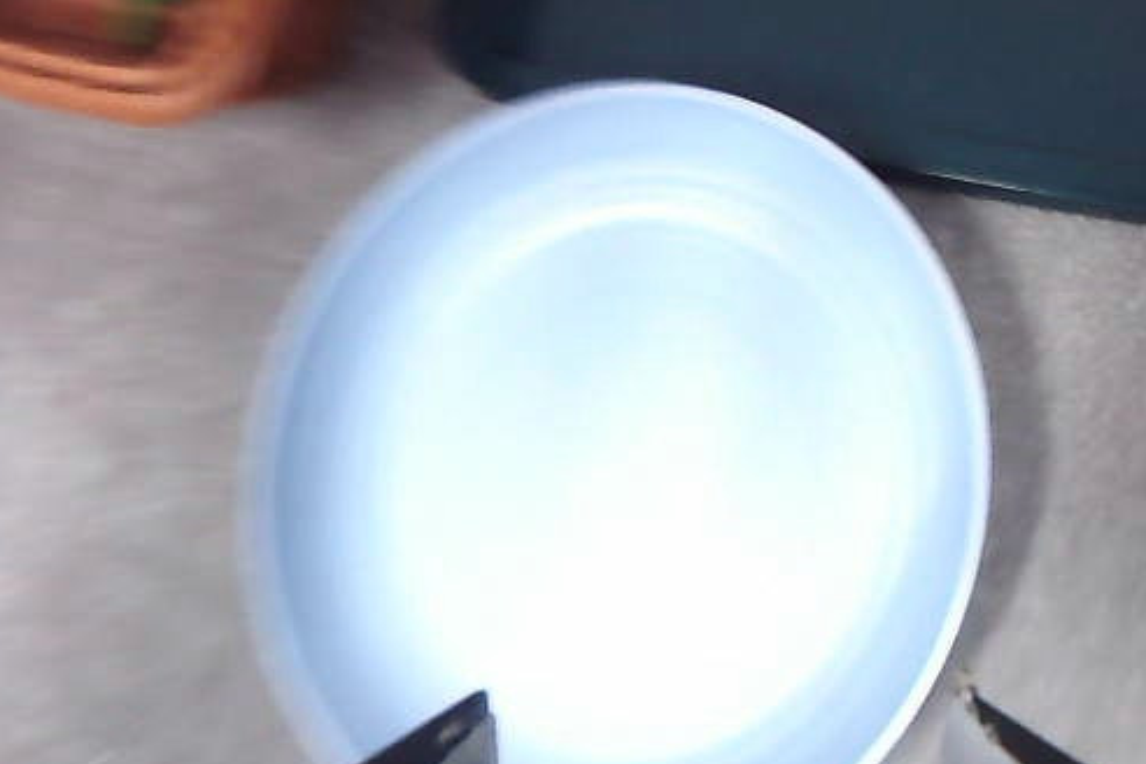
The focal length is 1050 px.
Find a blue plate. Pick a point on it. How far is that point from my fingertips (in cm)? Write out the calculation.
Where the fingertips would meet: pixel (721, 718), depth ≈ 13.4 cm
Blue plate: pixel (637, 425), depth ≈ 28.2 cm
Ahead = object depth - fingertip depth = 28.2 - 13.4 = 14.8 cm
Right of the fingertips ≈ -2.3 cm
Down from the fingertips ≈ -5.0 cm
Straight-line distance = √(ahead² + right² + down²) = √(14.8² + (-2.3)² + (-5.0)²) = 15.8 cm
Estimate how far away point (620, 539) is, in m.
0.280
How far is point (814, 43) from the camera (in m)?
0.274
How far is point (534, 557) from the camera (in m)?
0.288
